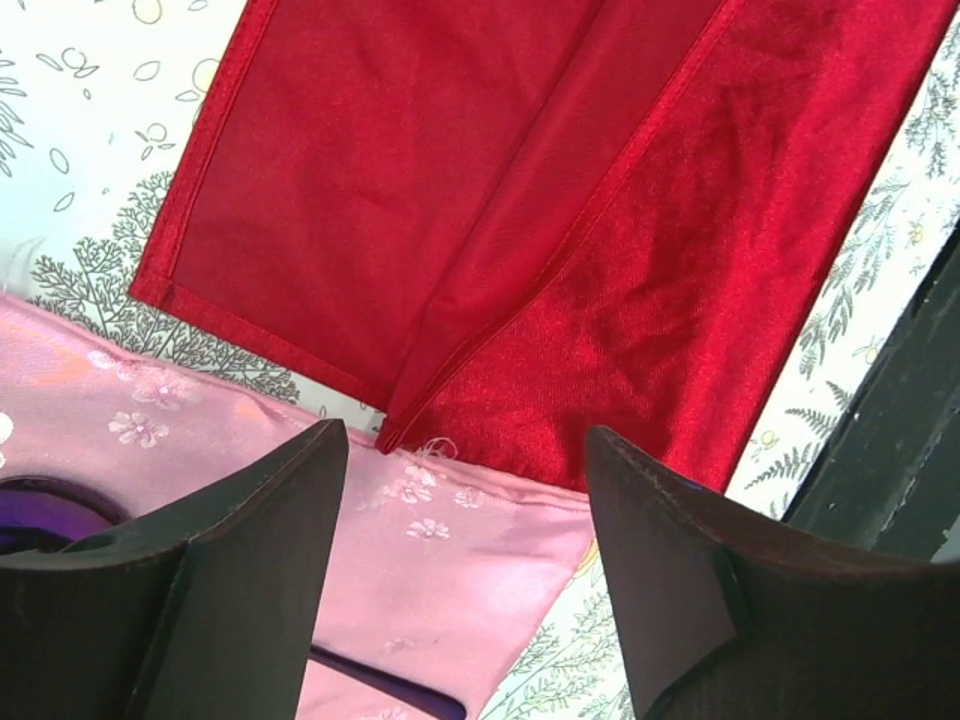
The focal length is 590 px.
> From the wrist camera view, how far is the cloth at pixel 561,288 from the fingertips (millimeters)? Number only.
109
